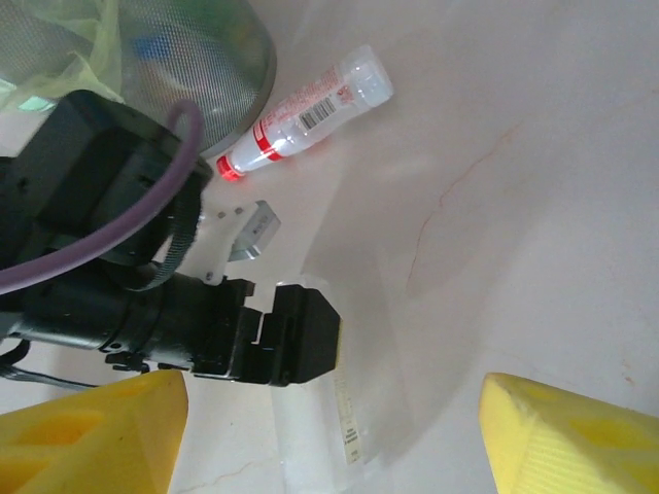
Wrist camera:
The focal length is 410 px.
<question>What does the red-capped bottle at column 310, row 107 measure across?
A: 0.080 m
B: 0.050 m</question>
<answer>B</answer>
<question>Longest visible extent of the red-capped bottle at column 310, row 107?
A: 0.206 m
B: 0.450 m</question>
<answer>A</answer>
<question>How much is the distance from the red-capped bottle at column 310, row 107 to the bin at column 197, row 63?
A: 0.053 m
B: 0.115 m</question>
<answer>B</answer>
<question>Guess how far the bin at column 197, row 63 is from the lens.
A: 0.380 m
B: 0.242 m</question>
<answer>A</answer>
